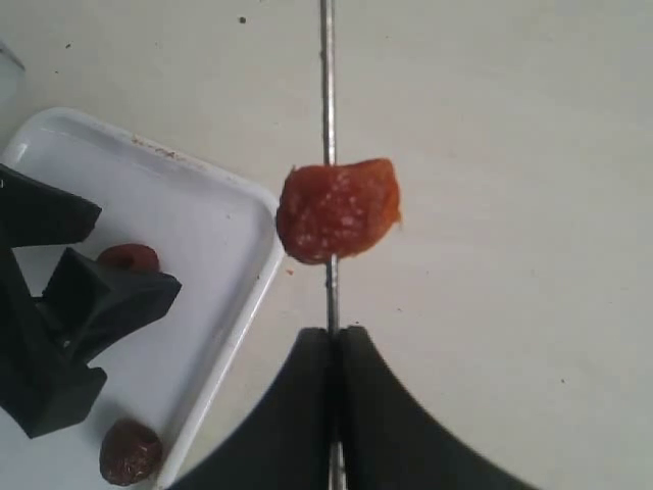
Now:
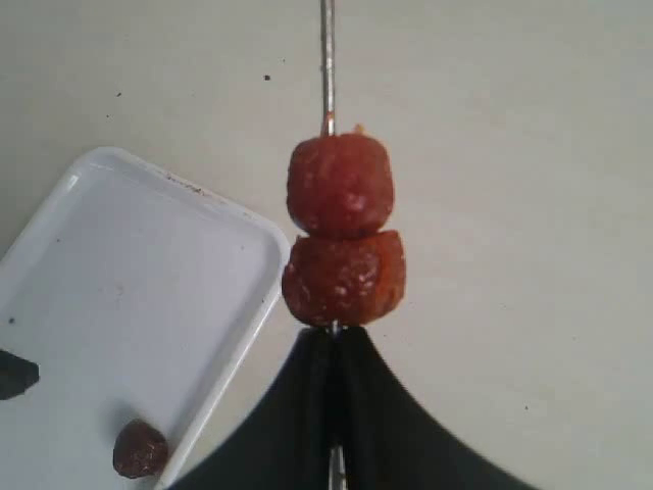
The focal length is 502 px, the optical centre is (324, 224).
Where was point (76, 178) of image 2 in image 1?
[24, 146]
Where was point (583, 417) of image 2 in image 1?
[626, 382]
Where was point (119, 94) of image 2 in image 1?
[68, 46]
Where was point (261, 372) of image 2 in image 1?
[262, 355]
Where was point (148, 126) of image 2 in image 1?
[104, 81]
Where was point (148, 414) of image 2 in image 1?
[136, 411]
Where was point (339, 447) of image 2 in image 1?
on the gripper
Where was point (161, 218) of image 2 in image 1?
[130, 188]
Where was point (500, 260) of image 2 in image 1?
[524, 215]
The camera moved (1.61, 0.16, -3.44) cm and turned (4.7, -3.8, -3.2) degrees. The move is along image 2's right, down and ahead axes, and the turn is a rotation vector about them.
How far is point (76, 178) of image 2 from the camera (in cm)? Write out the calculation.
In image 1: (24, 146)
Lens distortion: small
With the camera's turn undone = (24, 146) rotated by (-4.7, 3.8, 3.2) degrees = (74, 175)
Disparity in y = 175 - 178 = -3 px, too small to triangulate
Depth by eye ≈ 36.0 cm
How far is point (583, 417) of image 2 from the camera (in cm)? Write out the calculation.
In image 1: (626, 382)
Lens distortion: small
With the camera's turn undone = (626, 382) rotated by (-4.7, 3.8, 3.2) degrees = (673, 456)
Disparity in x = 673 - 583 = 90 px
Pixels from centre = 673 - 324 = 349 px
Depth = (focal length · move right - pixels from centre · move ahead) / disparity = (502 · 1.61 - 349 · (-3.44)) / 90 = (808.22 - (-1200.56)) / 90 = 2008.78 / 90 = 22.3 cm
